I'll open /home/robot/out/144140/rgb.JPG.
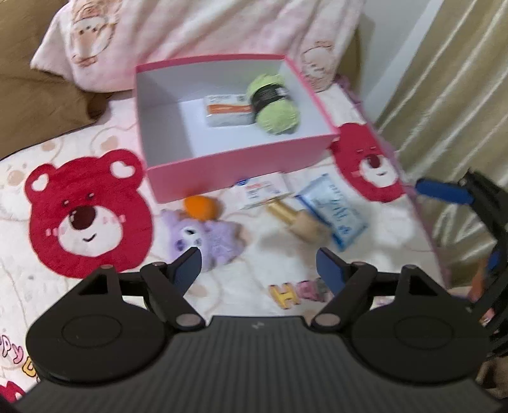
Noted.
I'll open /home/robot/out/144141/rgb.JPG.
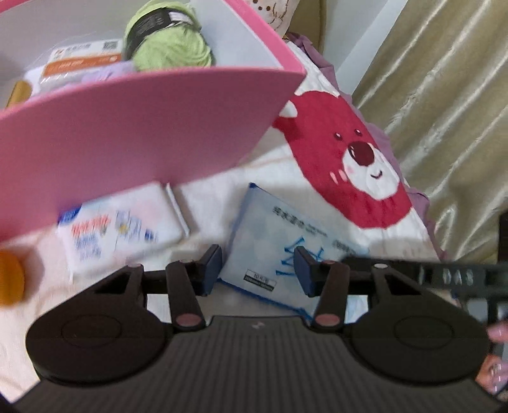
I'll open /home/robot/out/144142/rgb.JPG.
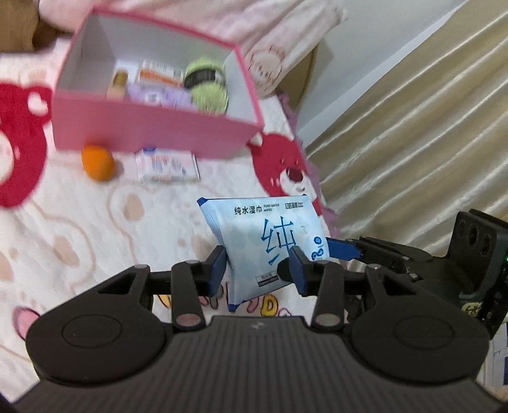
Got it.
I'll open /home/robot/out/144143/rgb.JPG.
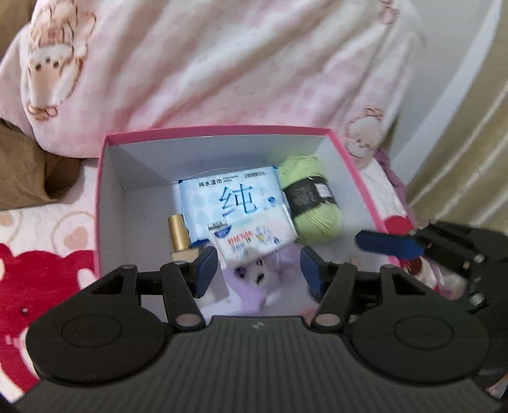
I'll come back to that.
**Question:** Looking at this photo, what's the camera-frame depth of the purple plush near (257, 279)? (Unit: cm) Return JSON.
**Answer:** {"value_cm": 24.6}

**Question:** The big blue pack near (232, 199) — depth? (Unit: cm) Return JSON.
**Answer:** {"value_cm": 27.4}

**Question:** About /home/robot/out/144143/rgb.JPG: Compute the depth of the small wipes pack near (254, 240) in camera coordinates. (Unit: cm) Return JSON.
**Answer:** {"value_cm": 24.0}

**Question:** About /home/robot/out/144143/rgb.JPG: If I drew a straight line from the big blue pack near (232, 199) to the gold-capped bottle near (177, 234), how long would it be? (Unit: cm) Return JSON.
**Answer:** {"value_cm": 7.5}

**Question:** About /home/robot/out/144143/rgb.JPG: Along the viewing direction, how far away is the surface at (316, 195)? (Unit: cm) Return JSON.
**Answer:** {"value_cm": 28.0}

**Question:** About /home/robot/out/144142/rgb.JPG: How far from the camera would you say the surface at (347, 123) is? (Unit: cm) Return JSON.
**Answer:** {"value_cm": 75.9}

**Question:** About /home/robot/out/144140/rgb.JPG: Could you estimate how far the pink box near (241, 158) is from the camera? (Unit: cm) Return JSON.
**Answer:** {"value_cm": 30.8}

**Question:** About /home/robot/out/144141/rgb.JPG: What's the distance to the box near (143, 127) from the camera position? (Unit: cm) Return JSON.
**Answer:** {"value_cm": 9.6}

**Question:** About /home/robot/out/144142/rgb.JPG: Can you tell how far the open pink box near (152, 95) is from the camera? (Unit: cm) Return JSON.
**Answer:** {"value_cm": 30.9}

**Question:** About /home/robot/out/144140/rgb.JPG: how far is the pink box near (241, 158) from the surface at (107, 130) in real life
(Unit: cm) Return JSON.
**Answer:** {"value_cm": 27.1}

